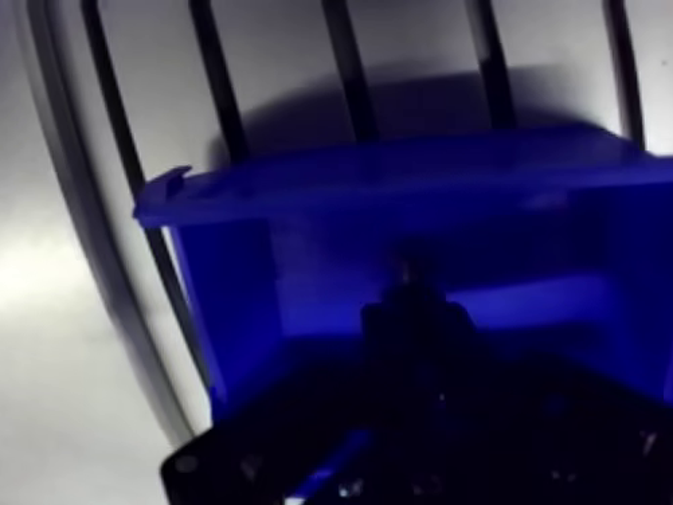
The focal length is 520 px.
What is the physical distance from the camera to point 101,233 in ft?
0.720

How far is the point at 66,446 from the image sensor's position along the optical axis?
0.271 meters

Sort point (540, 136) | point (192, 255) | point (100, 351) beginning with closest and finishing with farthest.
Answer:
point (540, 136)
point (192, 255)
point (100, 351)

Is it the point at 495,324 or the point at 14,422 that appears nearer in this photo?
the point at 495,324

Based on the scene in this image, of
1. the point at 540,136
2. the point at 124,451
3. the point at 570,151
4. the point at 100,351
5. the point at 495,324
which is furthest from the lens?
the point at 124,451

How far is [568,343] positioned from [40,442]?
310mm

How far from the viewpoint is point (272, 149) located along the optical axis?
19.3cm

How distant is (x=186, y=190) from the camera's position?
151mm

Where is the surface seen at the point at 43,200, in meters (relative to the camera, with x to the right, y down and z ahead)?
(-0.132, -0.024, 0.206)

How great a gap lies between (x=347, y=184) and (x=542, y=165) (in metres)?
0.047

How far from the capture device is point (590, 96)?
0.164 metres

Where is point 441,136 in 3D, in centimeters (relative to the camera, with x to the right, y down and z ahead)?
(3.8, -4.2, 17.9)

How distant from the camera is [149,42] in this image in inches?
7.25

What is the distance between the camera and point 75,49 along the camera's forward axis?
191 millimetres

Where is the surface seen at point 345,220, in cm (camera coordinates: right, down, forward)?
(0.4, -1.2, 19.6)

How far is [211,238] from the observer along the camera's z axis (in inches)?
7.19

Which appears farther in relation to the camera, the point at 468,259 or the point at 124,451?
the point at 124,451

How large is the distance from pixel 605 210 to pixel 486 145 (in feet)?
0.208

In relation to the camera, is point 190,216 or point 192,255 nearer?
point 190,216

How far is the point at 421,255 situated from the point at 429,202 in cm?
2.1

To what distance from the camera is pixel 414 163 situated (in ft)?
0.454

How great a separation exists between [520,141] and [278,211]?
0.077 m

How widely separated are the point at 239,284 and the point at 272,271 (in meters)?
0.017
